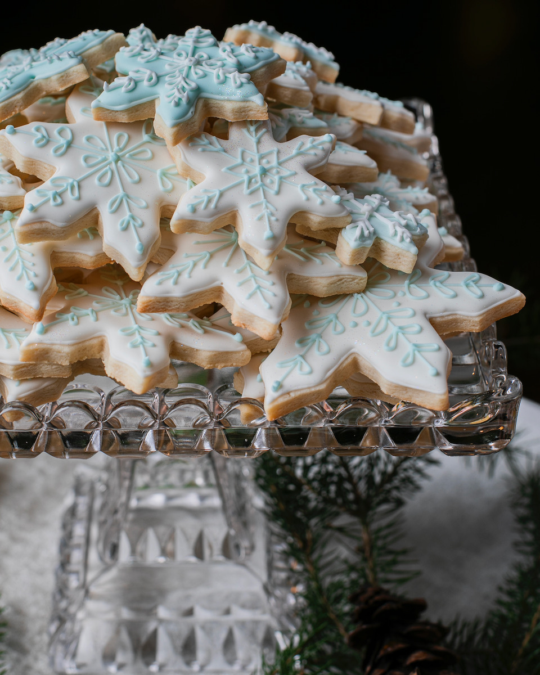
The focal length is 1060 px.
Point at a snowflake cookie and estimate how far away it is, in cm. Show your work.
Location: (384, 334)
Edges: (262, 378), (507, 286)
Apparent size = sqrt((507 - 262)^2 + (378 - 286)^2) = 262 px
Real size: about 9.3 cm
Depth = focal length * real size / apparent size = 1060 * 9.3 / 262 = 37.6 cm
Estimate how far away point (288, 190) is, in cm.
37.4
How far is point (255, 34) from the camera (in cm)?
47.5
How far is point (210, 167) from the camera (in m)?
0.373
